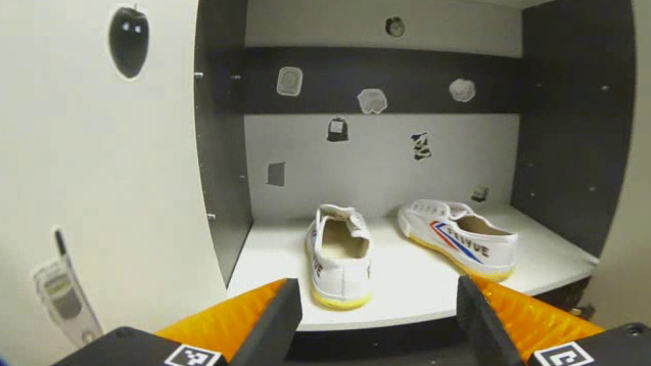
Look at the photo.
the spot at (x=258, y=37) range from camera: 471 mm
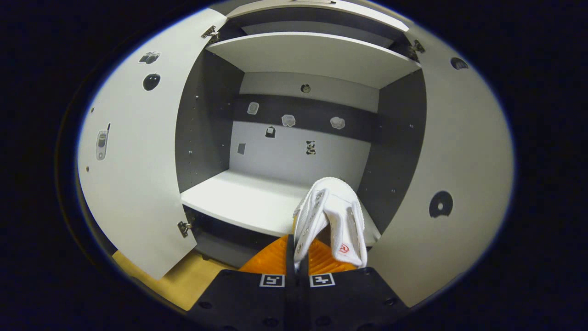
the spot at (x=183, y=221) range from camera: 279 mm
